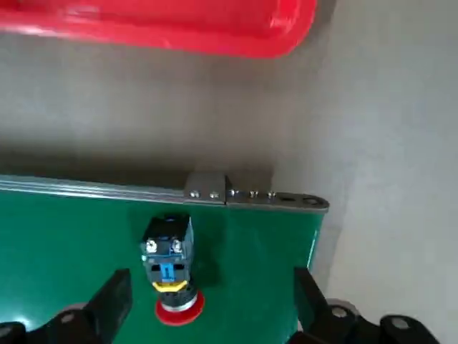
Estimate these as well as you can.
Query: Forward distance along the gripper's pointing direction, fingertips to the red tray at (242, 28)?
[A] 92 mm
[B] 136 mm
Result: [A]
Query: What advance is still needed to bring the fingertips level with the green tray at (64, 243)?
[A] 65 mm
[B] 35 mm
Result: [A]
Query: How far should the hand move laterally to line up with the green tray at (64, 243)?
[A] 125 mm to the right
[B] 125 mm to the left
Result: [B]
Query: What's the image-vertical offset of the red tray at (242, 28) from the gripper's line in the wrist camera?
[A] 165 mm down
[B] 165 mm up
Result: [B]
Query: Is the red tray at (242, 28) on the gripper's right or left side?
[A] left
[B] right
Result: [B]
